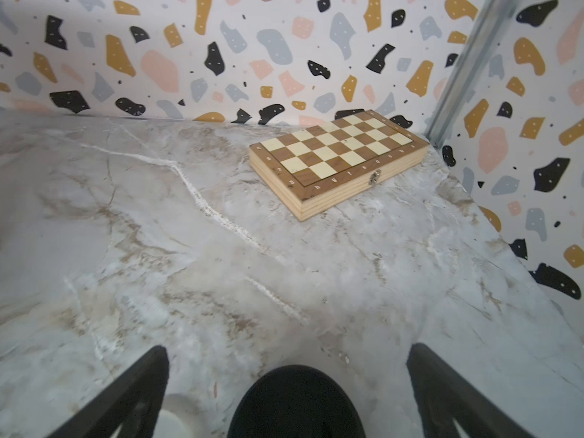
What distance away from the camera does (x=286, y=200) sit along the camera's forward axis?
0.288 m

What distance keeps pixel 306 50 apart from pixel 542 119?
0.331 m

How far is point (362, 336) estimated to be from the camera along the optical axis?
20.4cm

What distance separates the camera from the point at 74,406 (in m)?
0.159

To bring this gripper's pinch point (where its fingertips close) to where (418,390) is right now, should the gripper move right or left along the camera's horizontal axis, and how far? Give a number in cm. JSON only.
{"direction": "right", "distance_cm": 4.7}

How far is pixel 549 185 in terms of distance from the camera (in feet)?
0.998

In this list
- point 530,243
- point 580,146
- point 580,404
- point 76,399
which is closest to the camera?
point 76,399

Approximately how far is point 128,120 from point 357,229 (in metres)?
0.398

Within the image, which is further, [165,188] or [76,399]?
[165,188]

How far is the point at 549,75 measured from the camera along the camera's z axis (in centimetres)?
30.7

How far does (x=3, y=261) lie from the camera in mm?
219

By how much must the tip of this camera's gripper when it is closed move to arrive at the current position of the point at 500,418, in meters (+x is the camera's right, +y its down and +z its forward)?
(0.052, -0.004, -0.034)

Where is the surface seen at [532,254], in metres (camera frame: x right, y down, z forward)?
(0.305, 0.042, 0.316)

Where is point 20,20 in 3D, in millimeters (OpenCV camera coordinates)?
(-393, -267, 348)

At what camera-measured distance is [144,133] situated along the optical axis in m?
0.376

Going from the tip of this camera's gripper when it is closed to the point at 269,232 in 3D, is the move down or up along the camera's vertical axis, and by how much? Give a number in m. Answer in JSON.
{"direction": "up", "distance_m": 0.036}

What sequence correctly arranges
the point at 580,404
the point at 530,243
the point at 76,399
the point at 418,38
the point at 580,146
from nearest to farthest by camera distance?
1. the point at 76,399
2. the point at 580,404
3. the point at 580,146
4. the point at 530,243
5. the point at 418,38

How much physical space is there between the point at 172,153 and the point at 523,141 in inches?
19.08

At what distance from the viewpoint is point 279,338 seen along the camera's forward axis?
19.7 centimetres

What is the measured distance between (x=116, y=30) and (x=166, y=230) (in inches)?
12.59

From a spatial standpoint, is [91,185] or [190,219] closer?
[190,219]

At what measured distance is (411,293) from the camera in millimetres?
234

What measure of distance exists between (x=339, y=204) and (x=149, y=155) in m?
0.270

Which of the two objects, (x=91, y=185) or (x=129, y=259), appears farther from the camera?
(x=91, y=185)

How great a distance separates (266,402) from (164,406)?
70mm

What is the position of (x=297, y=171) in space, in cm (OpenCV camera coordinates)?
(0.6, -5.3, 29.4)

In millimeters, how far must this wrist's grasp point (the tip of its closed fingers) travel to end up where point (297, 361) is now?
105
